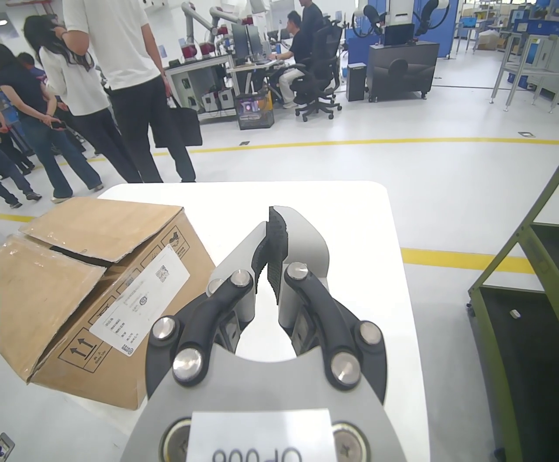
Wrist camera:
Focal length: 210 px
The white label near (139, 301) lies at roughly 26.3cm from the camera.
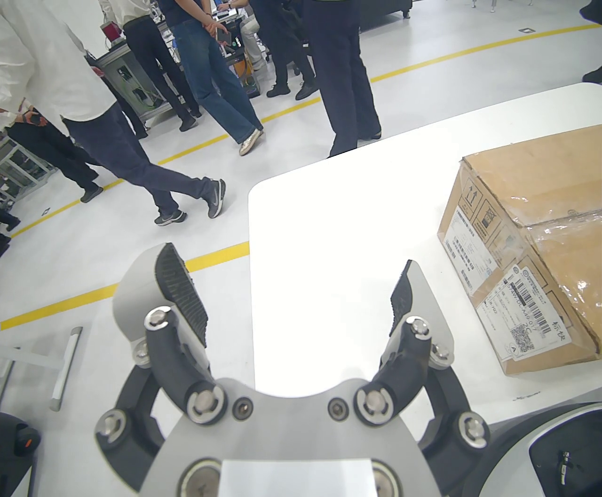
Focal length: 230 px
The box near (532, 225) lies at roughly 20.2cm from the camera.
